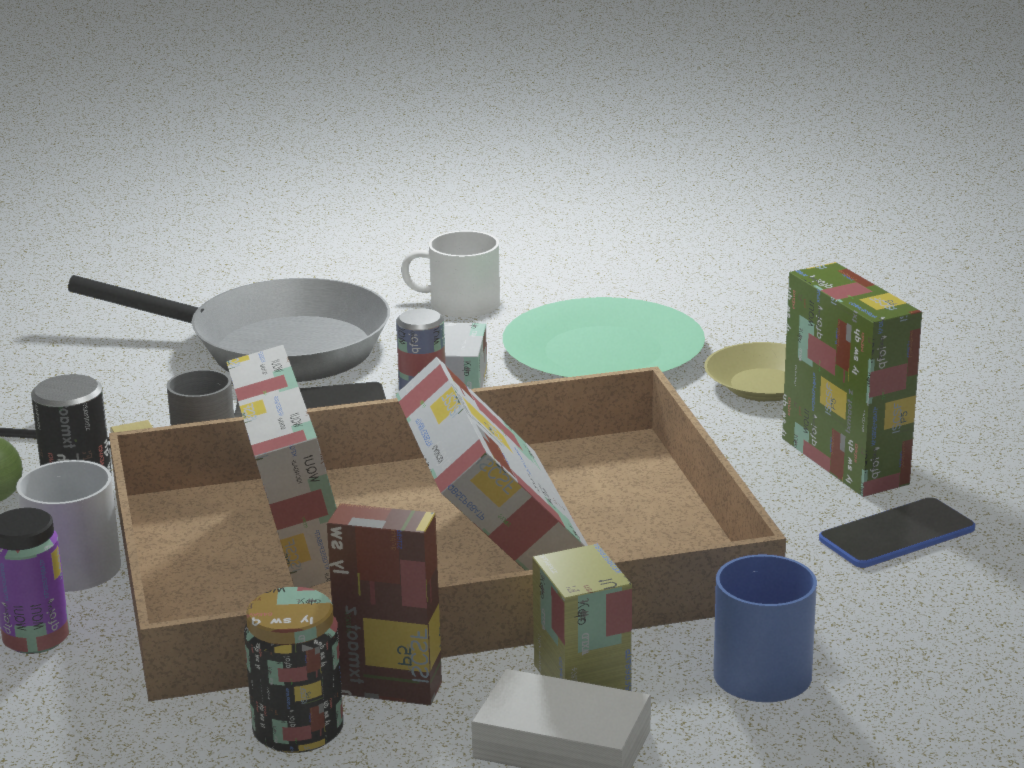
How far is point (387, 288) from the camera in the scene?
8.912ft

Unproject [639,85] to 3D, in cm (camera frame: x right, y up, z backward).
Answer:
(21.4, 50.1, -349.8)

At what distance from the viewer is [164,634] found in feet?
6.019

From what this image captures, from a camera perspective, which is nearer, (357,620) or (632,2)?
(357,620)

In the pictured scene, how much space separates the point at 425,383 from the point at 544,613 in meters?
0.350

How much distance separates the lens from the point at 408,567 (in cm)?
178.8

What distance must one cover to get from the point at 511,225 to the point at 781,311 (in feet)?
1.528

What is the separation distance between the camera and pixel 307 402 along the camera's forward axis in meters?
2.391

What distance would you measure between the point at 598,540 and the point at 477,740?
15.20 inches

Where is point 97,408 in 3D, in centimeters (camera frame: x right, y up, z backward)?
(-43.6, -2.6, -219.4)

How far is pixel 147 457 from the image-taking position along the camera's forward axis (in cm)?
219.2

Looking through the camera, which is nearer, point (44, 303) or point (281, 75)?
point (44, 303)

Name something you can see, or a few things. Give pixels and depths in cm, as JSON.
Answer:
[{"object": "box", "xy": [560, 724], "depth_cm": 174.9}, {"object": "plate", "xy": [602, 336], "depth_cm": 255.5}]

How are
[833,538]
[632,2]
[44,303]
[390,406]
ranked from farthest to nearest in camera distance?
[632,2], [44,303], [390,406], [833,538]

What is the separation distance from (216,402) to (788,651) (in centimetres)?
71.9

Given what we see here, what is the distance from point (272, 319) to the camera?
8.598 ft

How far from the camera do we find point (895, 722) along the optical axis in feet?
5.936

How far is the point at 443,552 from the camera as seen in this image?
6.839 ft
